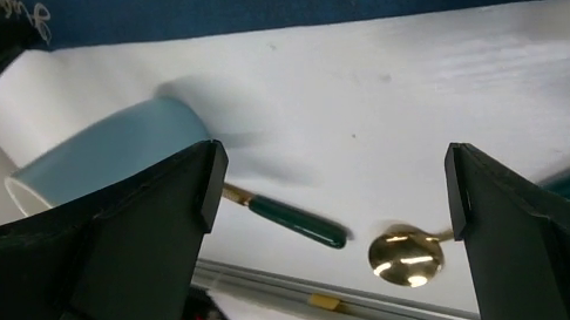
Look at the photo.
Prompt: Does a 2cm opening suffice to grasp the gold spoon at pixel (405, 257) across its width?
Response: No

